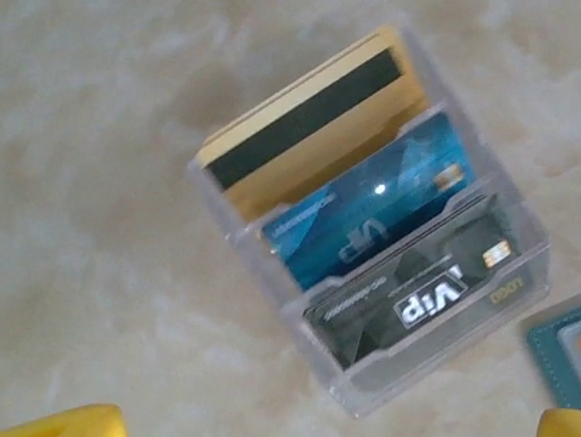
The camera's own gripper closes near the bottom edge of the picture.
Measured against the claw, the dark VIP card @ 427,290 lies right.
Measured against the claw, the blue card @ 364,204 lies right.
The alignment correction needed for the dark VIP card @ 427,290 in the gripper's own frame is 4cm right and 5cm down.
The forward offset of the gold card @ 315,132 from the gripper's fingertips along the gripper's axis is 15cm.
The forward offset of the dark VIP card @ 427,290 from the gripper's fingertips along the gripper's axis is 12cm.
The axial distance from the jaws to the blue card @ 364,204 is 13cm.
